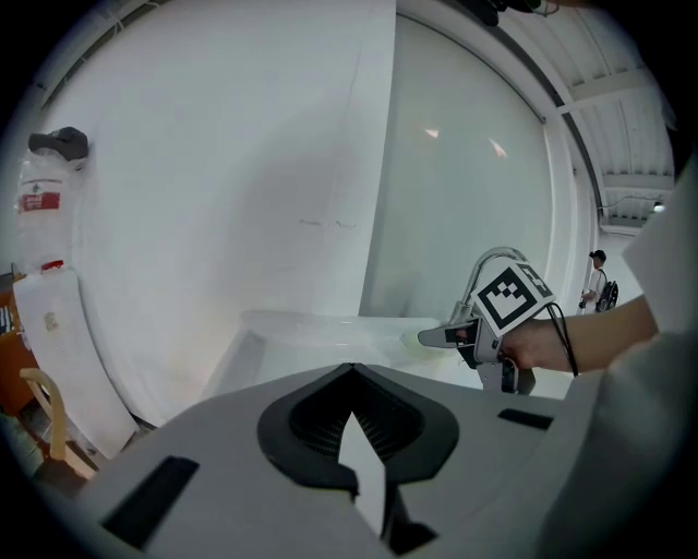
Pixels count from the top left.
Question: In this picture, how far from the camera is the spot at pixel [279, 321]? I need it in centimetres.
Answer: 31.0

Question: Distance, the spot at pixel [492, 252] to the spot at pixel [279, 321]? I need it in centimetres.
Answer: 48.4

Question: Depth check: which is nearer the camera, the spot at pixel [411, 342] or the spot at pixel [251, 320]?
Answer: spot at pixel [251, 320]

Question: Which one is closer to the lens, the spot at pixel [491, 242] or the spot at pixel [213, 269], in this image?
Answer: spot at pixel [213, 269]

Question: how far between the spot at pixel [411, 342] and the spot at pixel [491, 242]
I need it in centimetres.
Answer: 65.4

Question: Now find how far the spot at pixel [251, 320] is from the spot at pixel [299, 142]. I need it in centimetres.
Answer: 36.9

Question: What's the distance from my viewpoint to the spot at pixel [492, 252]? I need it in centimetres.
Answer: 30.0

